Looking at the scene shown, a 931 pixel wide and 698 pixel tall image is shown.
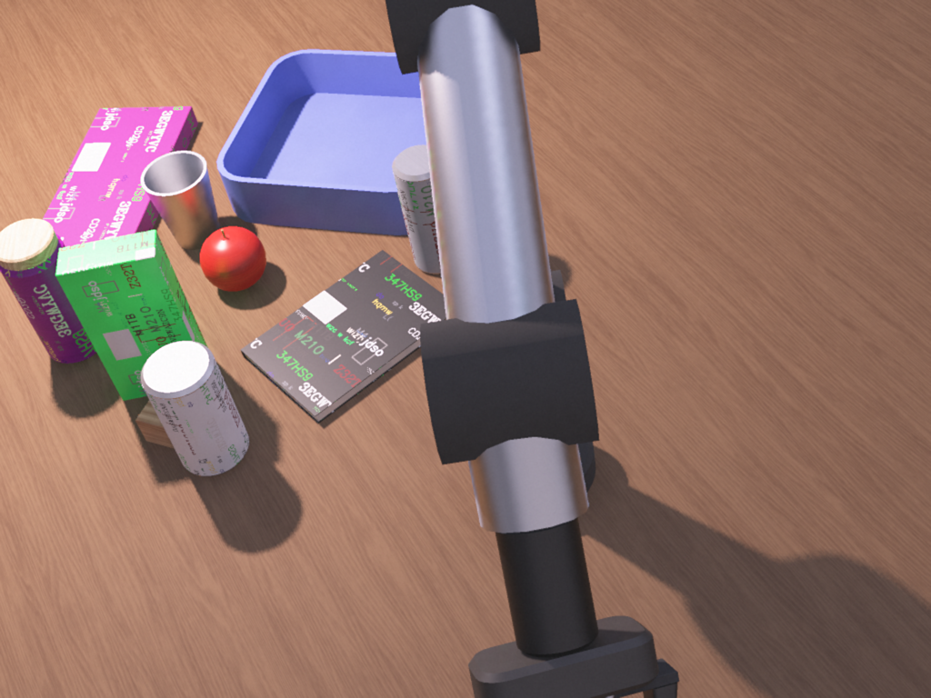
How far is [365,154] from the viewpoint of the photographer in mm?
1470

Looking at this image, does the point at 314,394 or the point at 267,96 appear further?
the point at 267,96

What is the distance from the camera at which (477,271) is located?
643mm

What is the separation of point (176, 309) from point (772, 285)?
568 millimetres

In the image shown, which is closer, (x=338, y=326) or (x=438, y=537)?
(x=438, y=537)

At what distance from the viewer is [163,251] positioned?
1178 mm

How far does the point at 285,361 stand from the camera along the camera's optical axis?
4.142ft

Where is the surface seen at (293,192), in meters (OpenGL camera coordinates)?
(-0.183, 0.166, -1.369)

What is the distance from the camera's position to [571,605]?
646 millimetres

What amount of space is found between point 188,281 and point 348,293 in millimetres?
188

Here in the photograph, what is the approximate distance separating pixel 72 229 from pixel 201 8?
0.46m

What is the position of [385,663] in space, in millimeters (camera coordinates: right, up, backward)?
(-64, -254, -1043)

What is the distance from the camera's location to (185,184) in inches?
55.44

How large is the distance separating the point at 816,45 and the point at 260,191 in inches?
25.93

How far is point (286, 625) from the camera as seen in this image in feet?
3.54

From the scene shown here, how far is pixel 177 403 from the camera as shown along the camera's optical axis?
1.11 metres

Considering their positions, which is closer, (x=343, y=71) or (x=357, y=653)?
(x=357, y=653)
